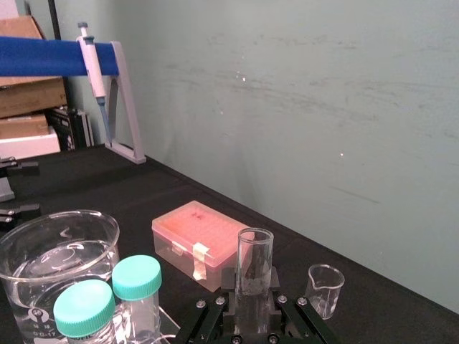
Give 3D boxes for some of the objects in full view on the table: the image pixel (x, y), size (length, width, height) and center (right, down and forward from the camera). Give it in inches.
- small glass beaker: [325, 282], [1.5, 1.5, 2.0], [4.2, 5.5, 12.7] in

